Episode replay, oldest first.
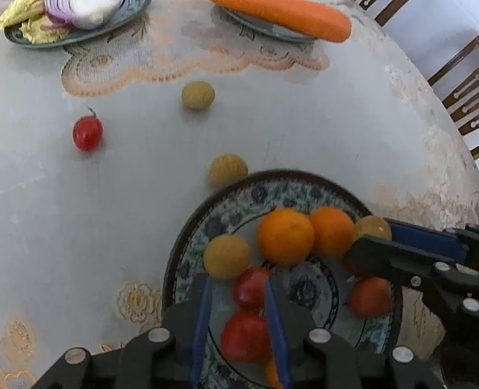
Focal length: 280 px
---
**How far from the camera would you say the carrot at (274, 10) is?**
0.250 m

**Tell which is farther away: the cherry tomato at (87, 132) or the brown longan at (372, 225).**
The cherry tomato

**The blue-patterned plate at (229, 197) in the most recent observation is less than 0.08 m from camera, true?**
No

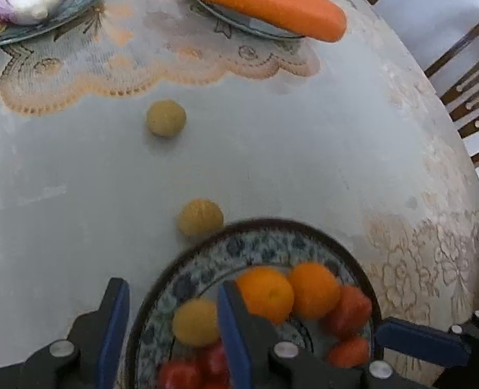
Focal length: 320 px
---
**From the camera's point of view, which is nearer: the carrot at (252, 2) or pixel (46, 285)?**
Pixel (46, 285)

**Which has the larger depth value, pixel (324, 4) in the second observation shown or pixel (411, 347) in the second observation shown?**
Pixel (324, 4) in the second observation shown

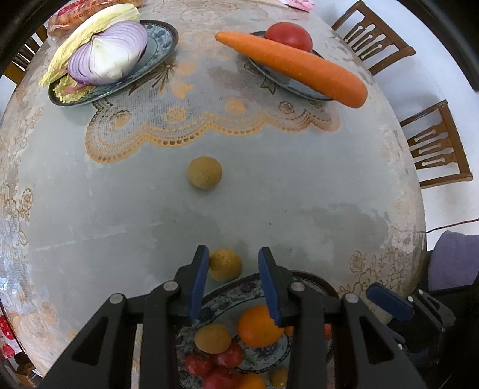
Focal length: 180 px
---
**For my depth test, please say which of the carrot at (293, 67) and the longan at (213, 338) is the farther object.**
The carrot

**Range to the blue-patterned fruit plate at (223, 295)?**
0.123 m

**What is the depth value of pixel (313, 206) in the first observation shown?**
0.200 m

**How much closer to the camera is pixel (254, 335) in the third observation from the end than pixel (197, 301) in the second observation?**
0.026 m

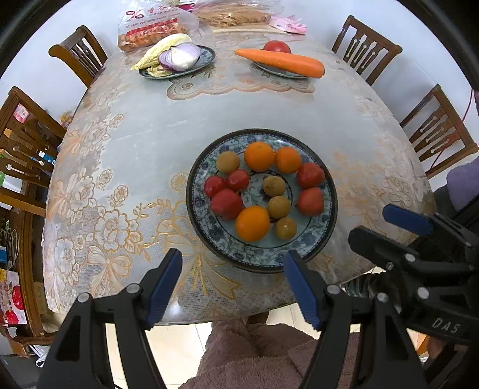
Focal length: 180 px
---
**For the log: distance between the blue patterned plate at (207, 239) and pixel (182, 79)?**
0.322 m

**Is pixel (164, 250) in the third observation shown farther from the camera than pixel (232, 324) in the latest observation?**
No

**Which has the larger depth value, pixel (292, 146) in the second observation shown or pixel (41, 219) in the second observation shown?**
Pixel (292, 146) in the second observation shown

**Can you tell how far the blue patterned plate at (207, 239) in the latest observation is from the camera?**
0.180 m

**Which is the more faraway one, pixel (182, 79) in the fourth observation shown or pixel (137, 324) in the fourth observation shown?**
Pixel (182, 79) in the fourth observation shown

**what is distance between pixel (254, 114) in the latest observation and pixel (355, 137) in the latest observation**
0.190 m

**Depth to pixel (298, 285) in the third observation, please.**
0.078 m

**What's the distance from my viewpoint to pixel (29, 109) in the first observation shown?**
0.175 m

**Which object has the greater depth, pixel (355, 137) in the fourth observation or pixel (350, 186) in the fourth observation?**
Pixel (355, 137) in the fourth observation

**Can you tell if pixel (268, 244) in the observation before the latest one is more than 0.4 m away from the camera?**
No

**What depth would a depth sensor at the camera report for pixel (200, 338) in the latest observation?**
0.769 m

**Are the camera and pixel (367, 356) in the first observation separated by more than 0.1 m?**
No

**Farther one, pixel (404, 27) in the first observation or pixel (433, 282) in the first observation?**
Pixel (404, 27) in the first observation

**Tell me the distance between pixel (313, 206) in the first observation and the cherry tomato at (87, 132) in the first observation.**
0.170 m

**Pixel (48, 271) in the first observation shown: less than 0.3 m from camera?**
Yes

